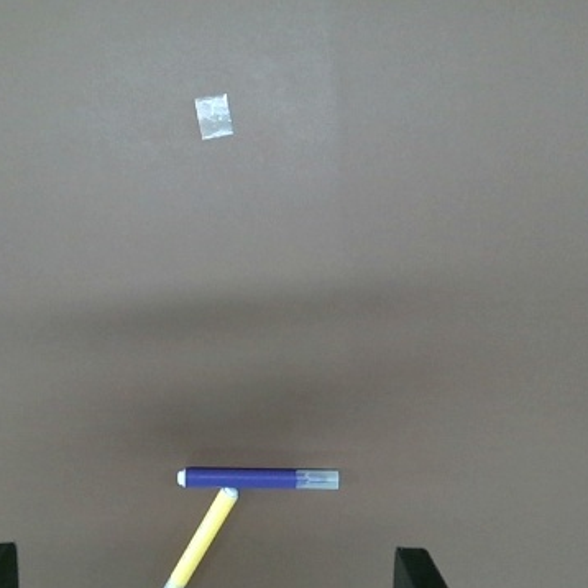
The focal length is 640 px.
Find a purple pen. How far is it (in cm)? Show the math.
Pixel: (194, 477)
Endpoints: (178, 477), (337, 479)
Size in pixels = √((337 - 178)² + (479 - 477)²) = 159 px
Real size ≈ 13.2 cm
Depth = focal length · real size / size in pixels = 640 · 13.2 / 159 = 53.1 cm
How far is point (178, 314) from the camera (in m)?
0.502
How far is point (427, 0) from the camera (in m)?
0.457
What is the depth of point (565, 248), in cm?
49.7
